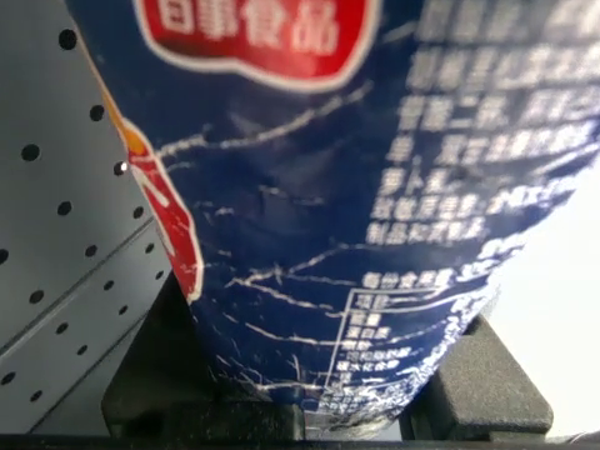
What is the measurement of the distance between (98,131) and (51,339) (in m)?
0.087

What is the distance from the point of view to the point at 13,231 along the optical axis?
0.121m

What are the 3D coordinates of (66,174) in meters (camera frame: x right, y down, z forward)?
(-0.077, -0.017, 0.130)

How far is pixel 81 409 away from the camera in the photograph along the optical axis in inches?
7.26

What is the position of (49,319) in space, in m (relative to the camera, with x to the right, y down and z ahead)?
(-0.098, 0.037, 0.152)

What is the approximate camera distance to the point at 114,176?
149 millimetres

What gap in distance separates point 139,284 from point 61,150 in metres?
0.088

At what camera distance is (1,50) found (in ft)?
0.320

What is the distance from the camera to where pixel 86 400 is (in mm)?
187

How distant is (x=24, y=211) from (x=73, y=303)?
5.2cm

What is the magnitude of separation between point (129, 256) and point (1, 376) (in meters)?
0.065

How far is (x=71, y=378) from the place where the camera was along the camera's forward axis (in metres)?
0.178

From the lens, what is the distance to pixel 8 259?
12.4cm

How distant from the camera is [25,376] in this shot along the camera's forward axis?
0.153m

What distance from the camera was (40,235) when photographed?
132 millimetres

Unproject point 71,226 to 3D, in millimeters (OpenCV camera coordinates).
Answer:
(-83, 1, 142)
